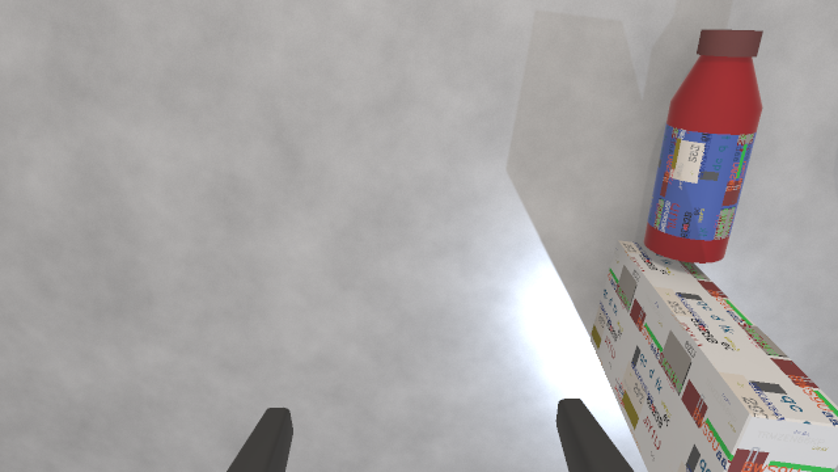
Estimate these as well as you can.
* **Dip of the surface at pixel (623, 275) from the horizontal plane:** 90 deg
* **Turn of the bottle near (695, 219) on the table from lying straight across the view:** 89 deg
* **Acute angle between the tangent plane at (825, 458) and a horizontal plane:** 0 deg
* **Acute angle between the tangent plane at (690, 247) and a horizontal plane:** 16 deg
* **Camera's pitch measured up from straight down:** 23 deg
